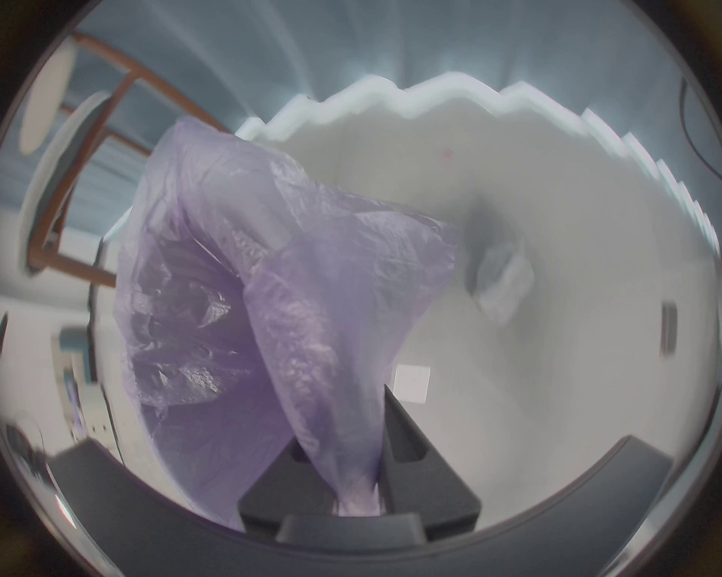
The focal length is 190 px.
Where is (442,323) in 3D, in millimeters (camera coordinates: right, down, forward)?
(119, 49, 268)

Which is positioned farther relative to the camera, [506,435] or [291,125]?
[291,125]

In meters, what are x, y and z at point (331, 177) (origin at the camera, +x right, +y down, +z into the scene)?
(-0.058, -0.225, 0.356)

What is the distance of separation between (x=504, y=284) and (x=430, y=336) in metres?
0.13

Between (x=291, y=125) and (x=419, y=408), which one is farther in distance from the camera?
(x=291, y=125)

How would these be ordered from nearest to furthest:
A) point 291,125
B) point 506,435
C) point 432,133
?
point 506,435 → point 432,133 → point 291,125

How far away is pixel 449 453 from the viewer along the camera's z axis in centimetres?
23.1

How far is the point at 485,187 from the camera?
0.27 meters

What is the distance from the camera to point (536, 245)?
0.24m

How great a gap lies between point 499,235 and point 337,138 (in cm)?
39.1

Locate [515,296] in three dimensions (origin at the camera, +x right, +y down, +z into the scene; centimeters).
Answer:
(19.9, 1.0, 20.7)

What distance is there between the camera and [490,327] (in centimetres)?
24.8

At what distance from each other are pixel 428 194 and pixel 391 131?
0.601ft

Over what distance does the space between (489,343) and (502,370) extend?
1.88 inches

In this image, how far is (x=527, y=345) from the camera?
0.23 meters

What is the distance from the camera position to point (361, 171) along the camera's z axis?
340mm

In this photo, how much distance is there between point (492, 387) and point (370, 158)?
0.45 meters

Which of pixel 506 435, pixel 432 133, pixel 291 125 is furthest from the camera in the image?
pixel 291 125

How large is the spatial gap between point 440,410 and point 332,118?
0.66 m

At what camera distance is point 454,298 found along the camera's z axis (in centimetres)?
26.8

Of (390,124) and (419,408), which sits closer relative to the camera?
(419,408)

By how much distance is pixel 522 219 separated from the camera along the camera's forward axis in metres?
0.25

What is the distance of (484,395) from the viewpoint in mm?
235
